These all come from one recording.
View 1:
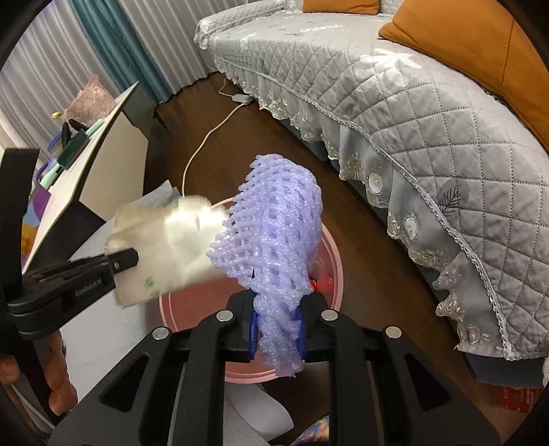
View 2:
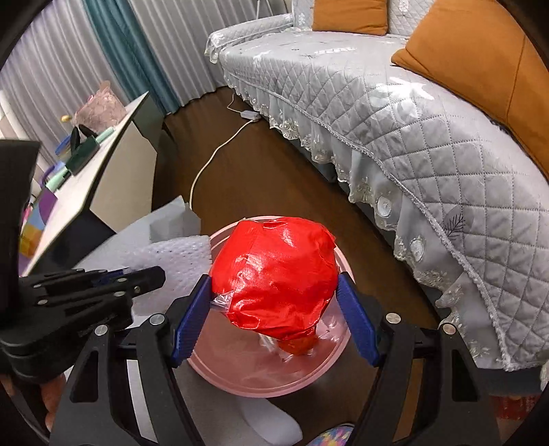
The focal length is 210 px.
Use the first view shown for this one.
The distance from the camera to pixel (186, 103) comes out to 1329 mm.
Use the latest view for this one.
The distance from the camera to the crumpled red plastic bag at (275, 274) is 100 mm.
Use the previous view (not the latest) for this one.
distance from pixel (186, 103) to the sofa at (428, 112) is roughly 1666 mm
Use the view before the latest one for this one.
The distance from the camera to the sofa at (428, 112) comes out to 156 mm.
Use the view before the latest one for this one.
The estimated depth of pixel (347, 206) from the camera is 554 mm.
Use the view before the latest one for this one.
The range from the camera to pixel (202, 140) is 928 mm.
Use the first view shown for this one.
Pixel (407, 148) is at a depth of 215 mm.
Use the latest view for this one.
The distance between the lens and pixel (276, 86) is 532 mm.
